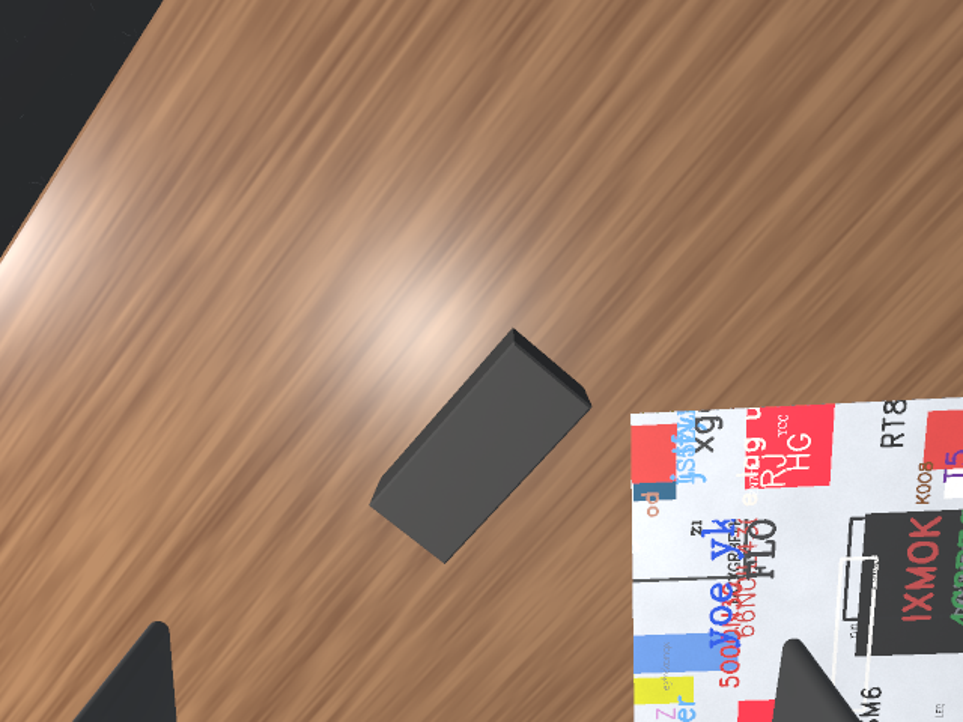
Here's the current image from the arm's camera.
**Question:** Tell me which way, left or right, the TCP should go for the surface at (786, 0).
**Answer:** I'm going with right.

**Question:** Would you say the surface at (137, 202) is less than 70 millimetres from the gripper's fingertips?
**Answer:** No

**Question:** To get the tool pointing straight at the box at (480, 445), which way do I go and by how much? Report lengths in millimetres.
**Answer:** Roughly 1 millimetre right and 13 millimetres up.

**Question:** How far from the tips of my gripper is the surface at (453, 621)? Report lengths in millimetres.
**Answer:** 131 millimetres, roughly.

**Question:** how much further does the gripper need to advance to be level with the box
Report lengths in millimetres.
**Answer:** The box is 89 millimetres ahead.

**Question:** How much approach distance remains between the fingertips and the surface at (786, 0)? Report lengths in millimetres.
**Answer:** Roughly 108 millimetres ahead of the tips.

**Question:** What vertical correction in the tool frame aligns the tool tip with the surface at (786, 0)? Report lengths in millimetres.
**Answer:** Around 143 millimetres up, I think.

